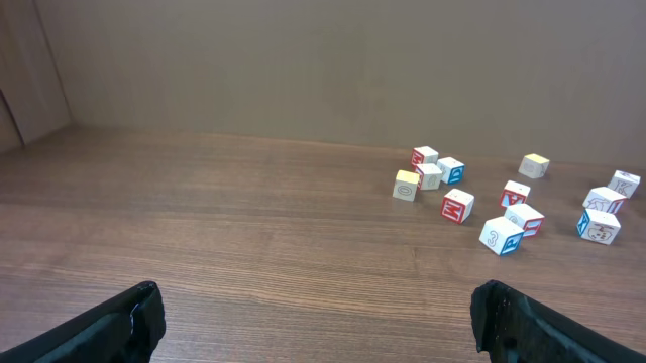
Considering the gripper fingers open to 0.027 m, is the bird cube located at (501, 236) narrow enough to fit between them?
nope
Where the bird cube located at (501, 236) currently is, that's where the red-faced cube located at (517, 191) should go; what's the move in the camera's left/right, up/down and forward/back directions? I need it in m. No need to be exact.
0.07 m left / 0.05 m down / 0.08 m back
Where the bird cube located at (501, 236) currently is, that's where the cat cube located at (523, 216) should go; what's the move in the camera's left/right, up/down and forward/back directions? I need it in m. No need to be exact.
0.04 m left / 0.02 m down / 0.03 m back
